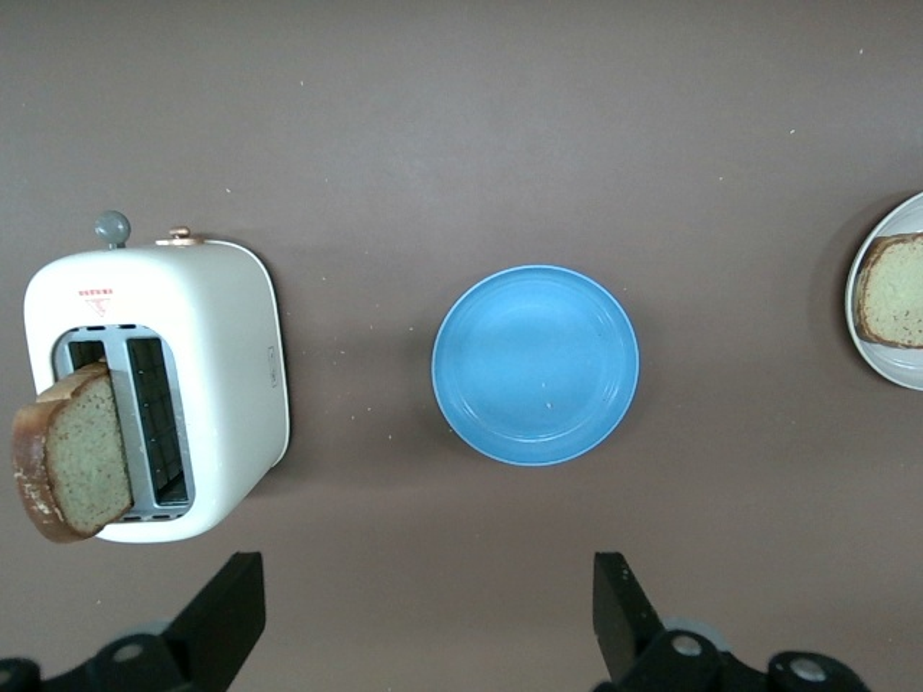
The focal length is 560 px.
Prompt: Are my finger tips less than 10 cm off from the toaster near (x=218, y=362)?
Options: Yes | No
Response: No

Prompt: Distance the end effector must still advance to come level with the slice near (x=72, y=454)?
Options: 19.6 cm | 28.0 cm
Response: 19.6 cm

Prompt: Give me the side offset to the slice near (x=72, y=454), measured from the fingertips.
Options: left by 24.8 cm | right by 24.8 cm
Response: left by 24.8 cm

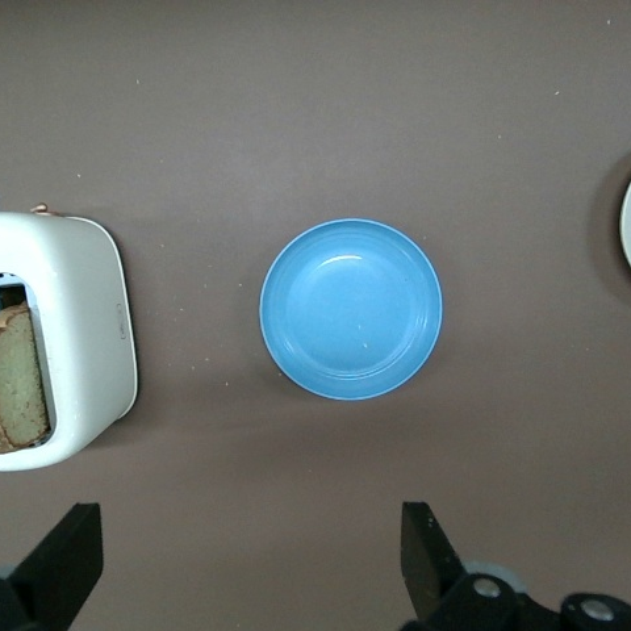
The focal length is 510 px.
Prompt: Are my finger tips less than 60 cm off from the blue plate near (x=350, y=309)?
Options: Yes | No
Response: Yes

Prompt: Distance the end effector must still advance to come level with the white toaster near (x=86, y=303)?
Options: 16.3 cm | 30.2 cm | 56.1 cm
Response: 30.2 cm

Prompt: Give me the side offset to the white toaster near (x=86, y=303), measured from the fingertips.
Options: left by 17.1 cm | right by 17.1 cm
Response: left by 17.1 cm

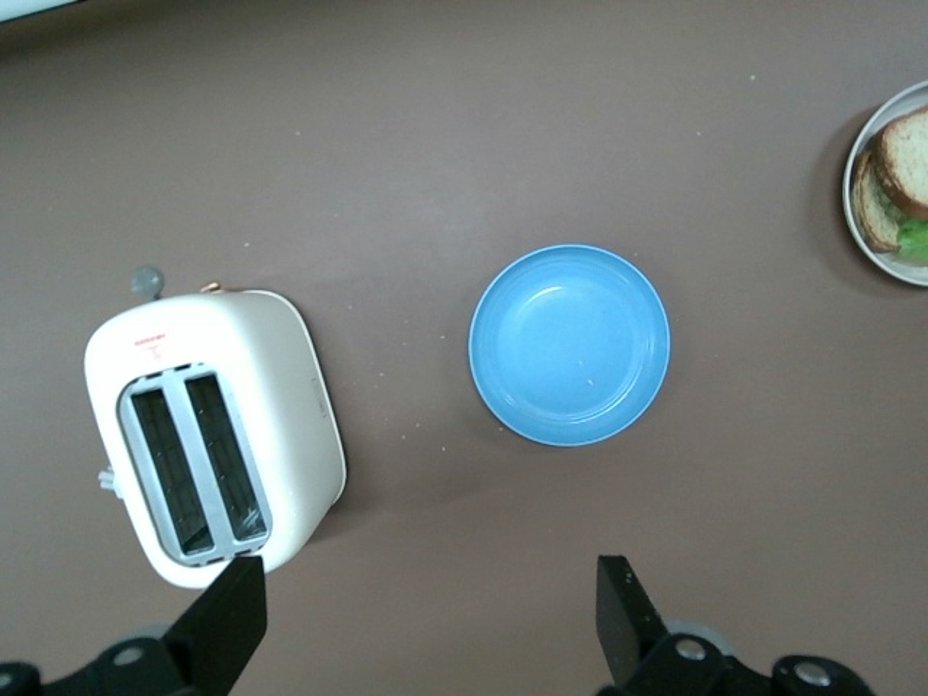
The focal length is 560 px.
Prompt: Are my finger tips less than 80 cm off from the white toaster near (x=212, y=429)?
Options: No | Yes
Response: Yes

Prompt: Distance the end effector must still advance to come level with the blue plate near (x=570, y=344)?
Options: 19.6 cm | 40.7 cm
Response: 40.7 cm

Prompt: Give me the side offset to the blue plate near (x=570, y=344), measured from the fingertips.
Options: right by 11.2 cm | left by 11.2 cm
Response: right by 11.2 cm

